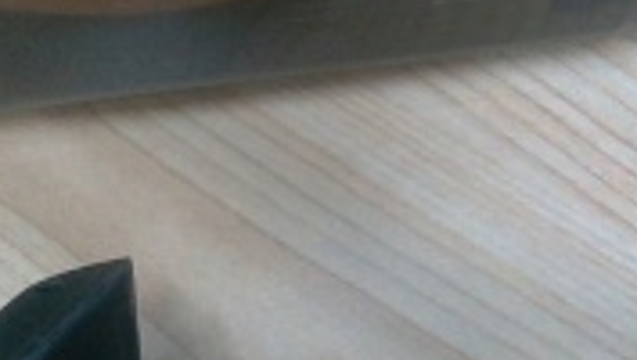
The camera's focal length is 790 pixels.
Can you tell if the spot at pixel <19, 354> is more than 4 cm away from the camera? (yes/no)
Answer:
yes
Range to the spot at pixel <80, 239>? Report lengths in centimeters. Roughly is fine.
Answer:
about 12 cm
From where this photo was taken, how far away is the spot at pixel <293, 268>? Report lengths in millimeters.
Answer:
about 113 mm
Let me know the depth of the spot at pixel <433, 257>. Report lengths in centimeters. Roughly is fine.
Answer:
about 11 cm
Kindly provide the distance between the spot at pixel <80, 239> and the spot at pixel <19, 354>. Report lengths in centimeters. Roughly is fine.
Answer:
about 5 cm
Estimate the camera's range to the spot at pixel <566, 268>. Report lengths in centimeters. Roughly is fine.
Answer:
about 11 cm
